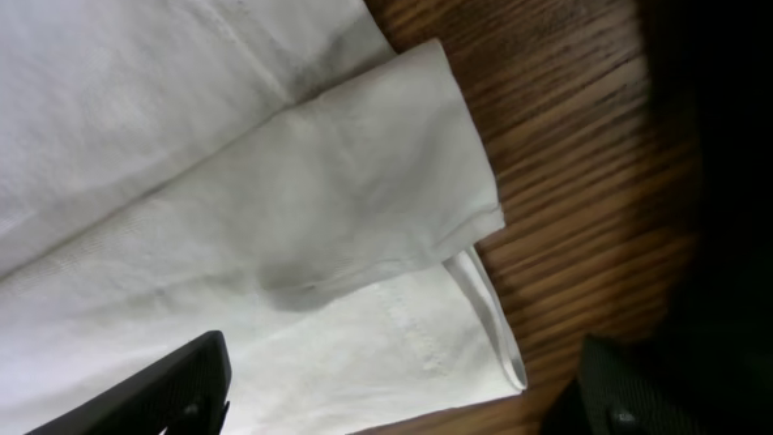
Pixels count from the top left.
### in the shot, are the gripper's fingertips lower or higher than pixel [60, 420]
higher

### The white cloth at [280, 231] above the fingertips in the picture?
yes

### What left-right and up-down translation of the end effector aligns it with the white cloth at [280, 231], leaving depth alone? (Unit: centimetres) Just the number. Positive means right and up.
-3.3, 2.0

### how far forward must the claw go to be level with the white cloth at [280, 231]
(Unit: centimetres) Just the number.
1.9

